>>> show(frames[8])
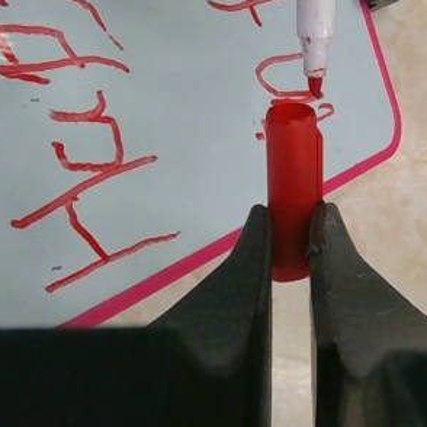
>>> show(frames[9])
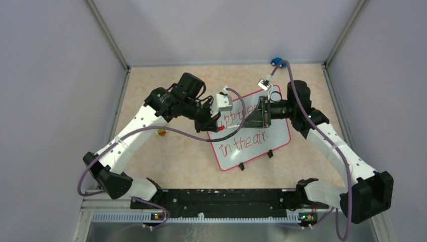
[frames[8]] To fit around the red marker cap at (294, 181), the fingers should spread 0.012 metres.
